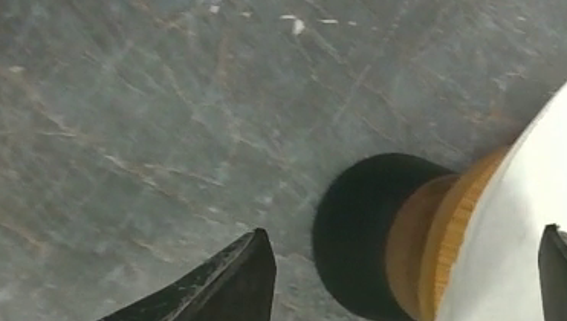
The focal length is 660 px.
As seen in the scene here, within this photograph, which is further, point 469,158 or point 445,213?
point 469,158

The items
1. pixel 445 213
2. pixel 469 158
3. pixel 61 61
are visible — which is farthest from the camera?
pixel 469 158

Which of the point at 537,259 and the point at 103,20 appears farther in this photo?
the point at 103,20

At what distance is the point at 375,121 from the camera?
35.7 centimetres

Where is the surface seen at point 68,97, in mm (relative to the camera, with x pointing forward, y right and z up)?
(315, -92, 28)

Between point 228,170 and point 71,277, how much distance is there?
8.4 cm

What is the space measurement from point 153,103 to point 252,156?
0.173 feet

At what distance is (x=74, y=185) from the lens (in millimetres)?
316

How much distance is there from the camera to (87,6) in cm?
31.7

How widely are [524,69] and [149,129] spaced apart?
0.721ft

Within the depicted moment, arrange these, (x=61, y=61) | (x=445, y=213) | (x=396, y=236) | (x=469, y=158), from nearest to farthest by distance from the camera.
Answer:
(x=445, y=213) < (x=396, y=236) < (x=61, y=61) < (x=469, y=158)

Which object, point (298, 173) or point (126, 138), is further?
point (298, 173)

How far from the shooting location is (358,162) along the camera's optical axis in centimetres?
35.3

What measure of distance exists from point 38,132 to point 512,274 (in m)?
0.230

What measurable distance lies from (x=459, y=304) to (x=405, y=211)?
131mm

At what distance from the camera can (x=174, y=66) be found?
32.8 cm

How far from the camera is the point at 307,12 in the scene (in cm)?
34.6

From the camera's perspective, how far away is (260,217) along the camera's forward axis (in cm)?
34.0

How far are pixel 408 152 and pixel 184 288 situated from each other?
26.7 cm

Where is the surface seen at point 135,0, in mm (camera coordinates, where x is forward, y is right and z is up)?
(323, -66, 73)

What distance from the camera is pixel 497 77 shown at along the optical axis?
0.379 m

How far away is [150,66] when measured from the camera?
32.5 centimetres

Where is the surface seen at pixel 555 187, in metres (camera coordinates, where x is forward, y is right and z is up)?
(0.154, 0.067, -0.007)
